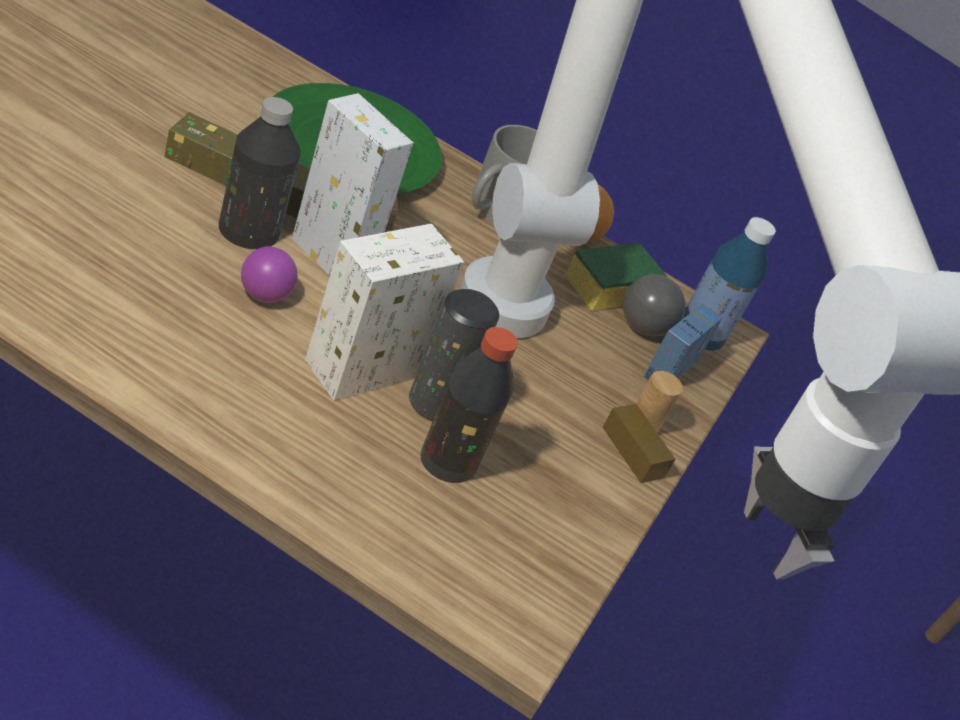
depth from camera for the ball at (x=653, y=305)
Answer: 4.5 feet
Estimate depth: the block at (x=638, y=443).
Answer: 4.1 feet
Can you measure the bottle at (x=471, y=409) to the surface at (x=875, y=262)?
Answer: 1.4 feet
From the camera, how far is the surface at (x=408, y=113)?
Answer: 5.1 feet
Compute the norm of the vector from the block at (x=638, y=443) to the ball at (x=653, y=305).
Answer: 0.6 feet
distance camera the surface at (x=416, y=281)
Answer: 3.7 feet
